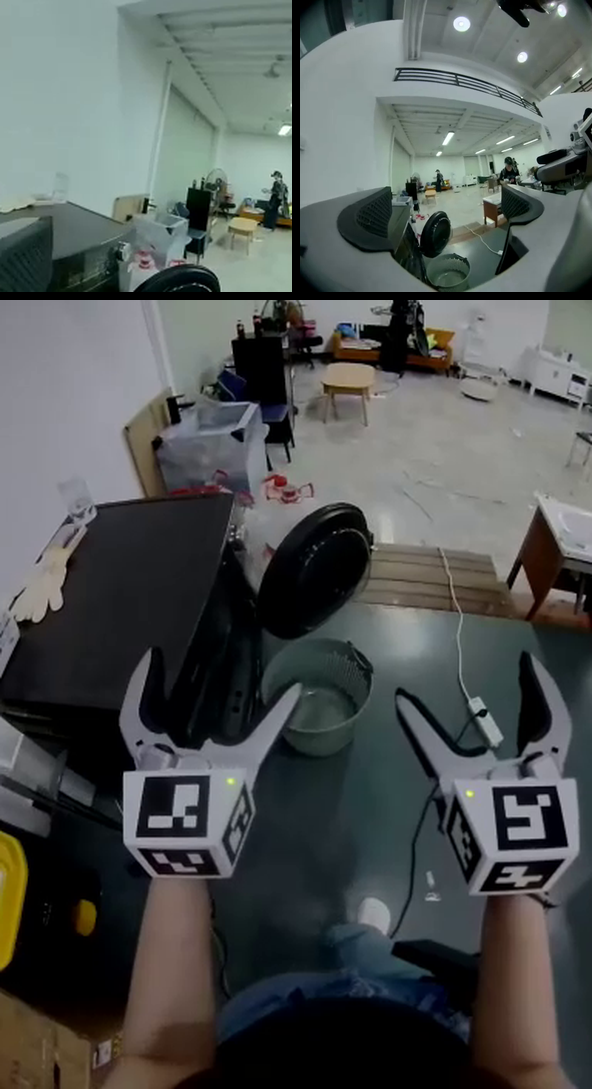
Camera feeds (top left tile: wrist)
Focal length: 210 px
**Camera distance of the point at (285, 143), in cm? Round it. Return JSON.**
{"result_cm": 523}

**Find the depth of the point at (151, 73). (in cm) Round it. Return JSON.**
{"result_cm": 233}

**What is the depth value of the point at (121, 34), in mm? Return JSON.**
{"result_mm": 1773}

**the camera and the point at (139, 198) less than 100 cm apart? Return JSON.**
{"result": false}

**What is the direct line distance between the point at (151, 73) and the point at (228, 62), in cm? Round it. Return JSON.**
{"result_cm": 121}

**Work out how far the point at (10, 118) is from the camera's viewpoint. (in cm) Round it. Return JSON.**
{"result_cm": 110}

